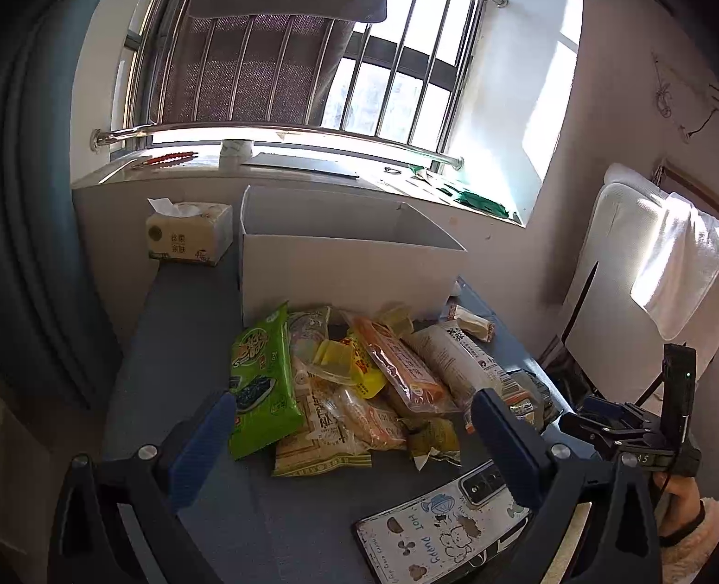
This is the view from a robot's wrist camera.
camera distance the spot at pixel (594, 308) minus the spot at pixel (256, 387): 408 mm
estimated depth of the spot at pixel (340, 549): 145 mm
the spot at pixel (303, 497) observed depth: 177 mm
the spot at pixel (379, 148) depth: 1036 mm
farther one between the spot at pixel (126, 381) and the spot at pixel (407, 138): the spot at pixel (407, 138)
